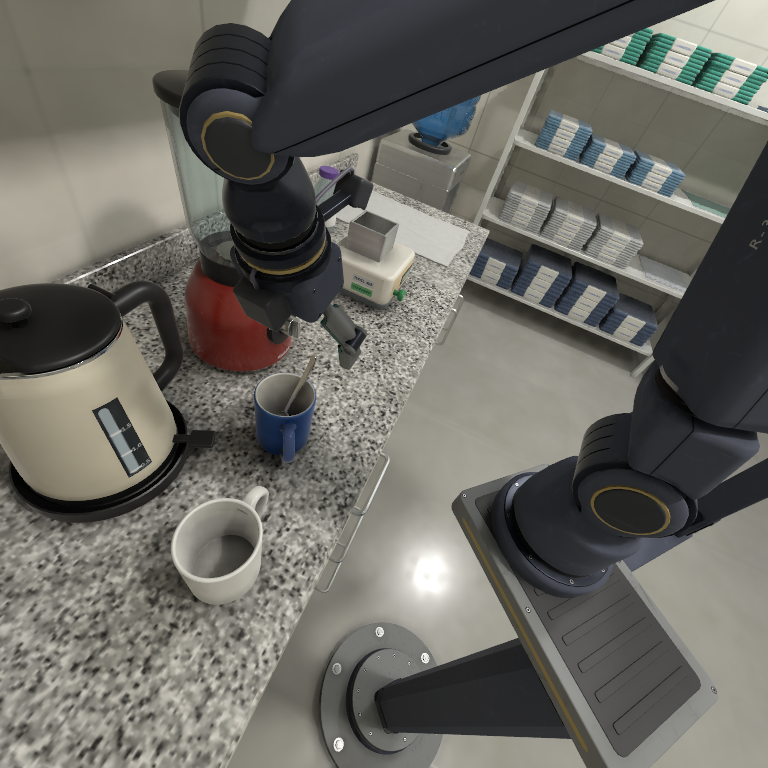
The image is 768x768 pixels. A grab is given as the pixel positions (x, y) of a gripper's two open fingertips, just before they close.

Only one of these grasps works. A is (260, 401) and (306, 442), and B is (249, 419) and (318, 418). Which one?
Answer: B

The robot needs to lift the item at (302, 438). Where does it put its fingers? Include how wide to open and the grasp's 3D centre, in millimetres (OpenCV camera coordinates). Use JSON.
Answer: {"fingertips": [[249, 418], [318, 418]], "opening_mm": 90, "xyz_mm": [-133, 46, 494]}

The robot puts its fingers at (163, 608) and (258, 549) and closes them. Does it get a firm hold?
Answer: No

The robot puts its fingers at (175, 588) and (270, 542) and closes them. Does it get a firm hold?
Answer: Yes

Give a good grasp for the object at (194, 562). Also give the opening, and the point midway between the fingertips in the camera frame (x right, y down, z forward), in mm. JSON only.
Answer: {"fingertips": [[181, 586], [265, 551]], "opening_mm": 90, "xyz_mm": [-180, 209, 417]}

